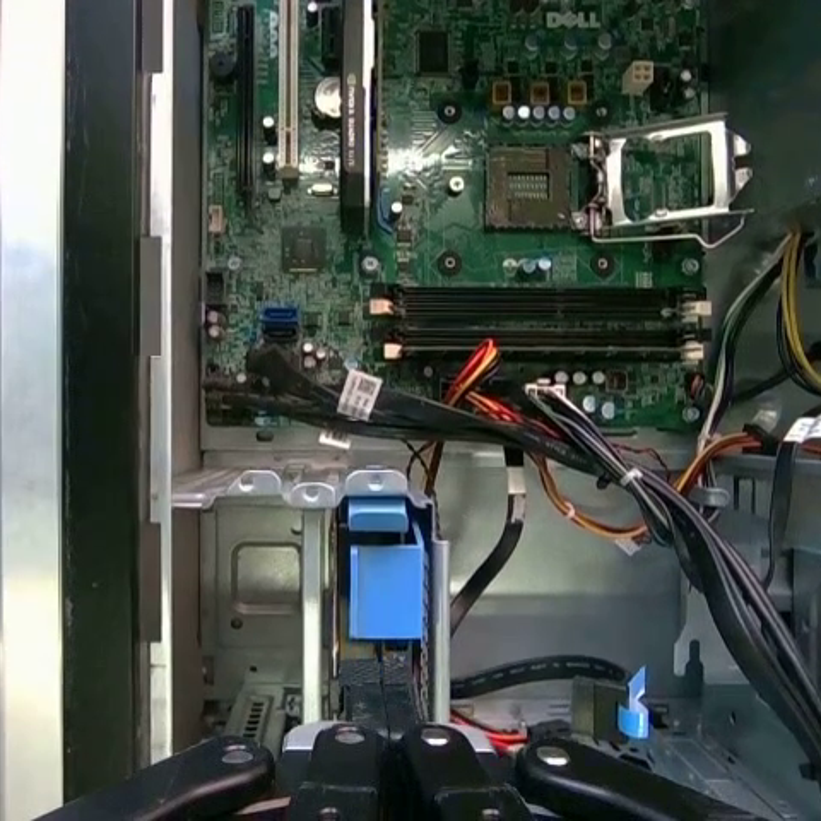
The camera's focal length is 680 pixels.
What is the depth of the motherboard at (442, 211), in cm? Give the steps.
Real span: about 23.0 cm
Edge pixels: (208, 209), (699, 215)
Apparent span = sqrt((699 - 208)^2 + (215 - 209)^2) = 491 px
Depth = focal length * real span / apparent span = 680 * 23.0 / 491 = 31.9 cm
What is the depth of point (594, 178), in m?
0.330
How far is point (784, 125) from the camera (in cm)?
28.1
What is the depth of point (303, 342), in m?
0.328
